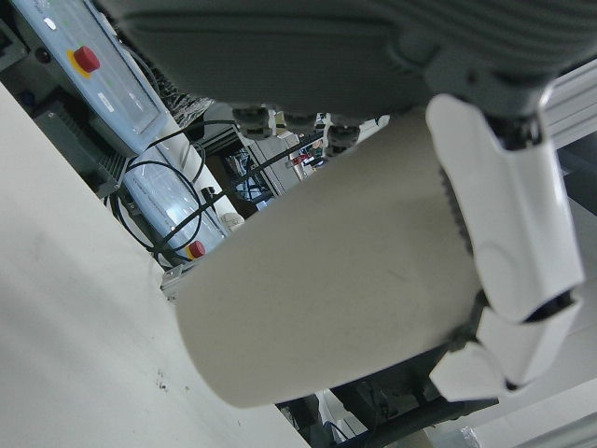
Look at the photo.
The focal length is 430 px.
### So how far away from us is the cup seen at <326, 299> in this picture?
4.4 in

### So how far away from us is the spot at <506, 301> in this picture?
3.2 in

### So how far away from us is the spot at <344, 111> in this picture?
3.7 in

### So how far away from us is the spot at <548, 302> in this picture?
3.1 in

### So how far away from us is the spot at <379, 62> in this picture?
3.1 in

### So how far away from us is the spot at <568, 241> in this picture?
2.9 in

